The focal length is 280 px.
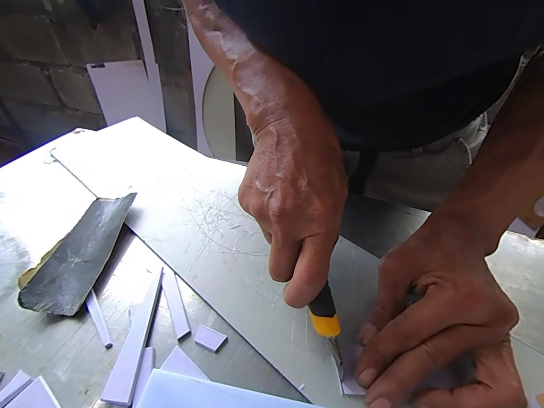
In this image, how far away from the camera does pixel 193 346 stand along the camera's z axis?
0.22 metres

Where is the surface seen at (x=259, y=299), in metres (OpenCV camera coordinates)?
(-0.011, 0.082, 0.244)

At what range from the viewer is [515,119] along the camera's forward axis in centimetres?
24.9

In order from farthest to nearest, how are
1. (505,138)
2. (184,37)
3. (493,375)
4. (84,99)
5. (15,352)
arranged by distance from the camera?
(84,99)
(184,37)
(505,138)
(15,352)
(493,375)

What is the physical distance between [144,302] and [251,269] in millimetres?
94

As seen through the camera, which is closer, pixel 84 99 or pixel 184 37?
pixel 184 37

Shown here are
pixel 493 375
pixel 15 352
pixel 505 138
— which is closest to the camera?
pixel 493 375

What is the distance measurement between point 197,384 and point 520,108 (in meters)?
0.34

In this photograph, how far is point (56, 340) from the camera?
0.22m

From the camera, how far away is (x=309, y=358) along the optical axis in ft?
0.69

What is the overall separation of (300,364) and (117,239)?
0.675 feet

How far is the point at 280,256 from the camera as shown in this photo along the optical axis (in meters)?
0.21

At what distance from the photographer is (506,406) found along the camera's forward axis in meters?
0.16

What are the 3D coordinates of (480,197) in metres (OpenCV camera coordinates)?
(0.172, -0.006, 0.234)

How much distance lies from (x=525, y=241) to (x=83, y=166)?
0.57m

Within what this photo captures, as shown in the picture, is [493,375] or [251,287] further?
[251,287]

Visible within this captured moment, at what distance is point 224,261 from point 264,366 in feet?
0.32

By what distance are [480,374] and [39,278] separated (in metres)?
0.34

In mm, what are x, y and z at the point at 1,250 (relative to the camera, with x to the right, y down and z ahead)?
(-270, 46, 283)

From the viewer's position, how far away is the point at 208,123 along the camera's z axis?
41.34 inches

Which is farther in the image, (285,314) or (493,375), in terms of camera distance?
(285,314)

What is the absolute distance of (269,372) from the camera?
0.21 metres

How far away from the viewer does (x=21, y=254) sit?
27.9 cm
